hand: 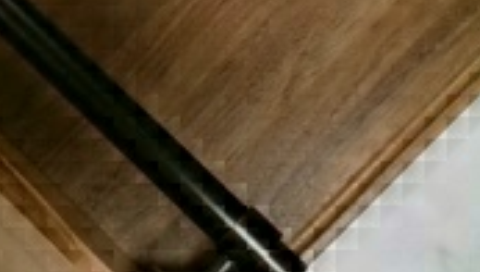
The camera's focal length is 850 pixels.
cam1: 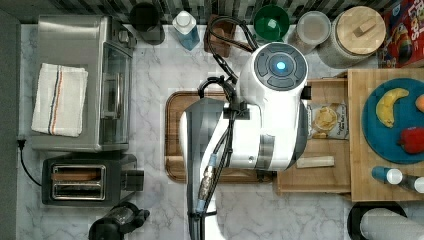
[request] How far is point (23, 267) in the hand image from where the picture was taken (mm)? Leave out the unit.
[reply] 421
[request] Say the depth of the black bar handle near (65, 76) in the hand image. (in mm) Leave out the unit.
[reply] 376
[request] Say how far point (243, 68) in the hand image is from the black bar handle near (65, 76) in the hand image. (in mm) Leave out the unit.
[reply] 110
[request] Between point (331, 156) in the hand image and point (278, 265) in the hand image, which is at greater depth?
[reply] point (331, 156) in the hand image
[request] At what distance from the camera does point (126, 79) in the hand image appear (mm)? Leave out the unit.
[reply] 448
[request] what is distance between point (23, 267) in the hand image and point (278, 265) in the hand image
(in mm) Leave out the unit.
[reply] 133
